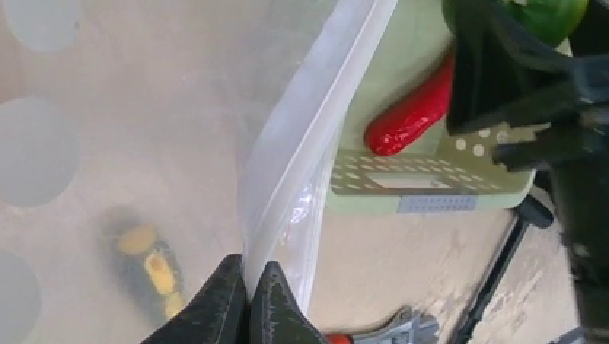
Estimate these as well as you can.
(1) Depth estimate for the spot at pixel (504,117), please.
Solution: 29.9 centimetres.
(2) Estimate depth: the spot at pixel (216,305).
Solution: 10.7 centimetres.
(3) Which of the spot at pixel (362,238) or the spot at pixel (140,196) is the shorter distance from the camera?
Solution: The spot at pixel (140,196).
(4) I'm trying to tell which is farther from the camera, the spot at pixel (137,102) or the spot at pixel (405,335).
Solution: The spot at pixel (405,335).
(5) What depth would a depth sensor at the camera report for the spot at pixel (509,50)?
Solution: 29.9 centimetres.
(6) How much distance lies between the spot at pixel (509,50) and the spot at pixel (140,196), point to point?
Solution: 20.3 centimetres.
